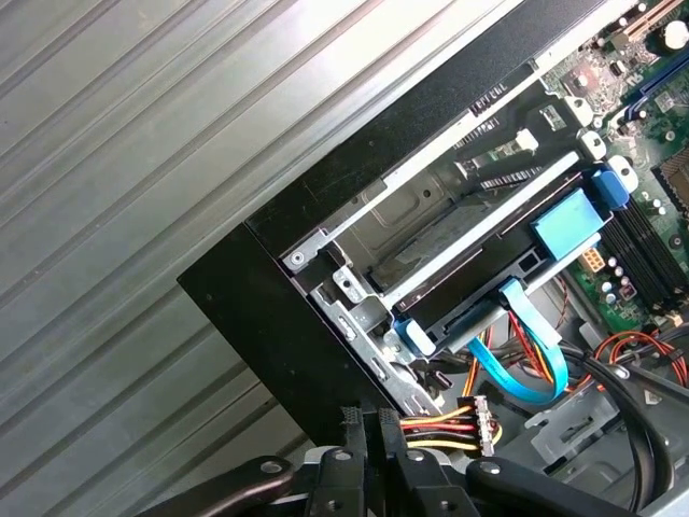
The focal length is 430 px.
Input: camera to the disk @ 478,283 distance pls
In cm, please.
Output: Close to 19.1 centimetres.
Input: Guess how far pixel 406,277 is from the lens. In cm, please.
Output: Looks like 19.1 centimetres.
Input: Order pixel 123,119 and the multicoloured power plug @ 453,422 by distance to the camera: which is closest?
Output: The multicoloured power plug @ 453,422, it seems.
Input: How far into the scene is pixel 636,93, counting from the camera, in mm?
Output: Its depth is about 321 millimetres.
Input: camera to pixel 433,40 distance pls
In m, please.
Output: Its depth is about 0.331 metres.
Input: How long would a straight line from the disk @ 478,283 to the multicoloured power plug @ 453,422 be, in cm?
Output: Somewhere around 6.1 centimetres.
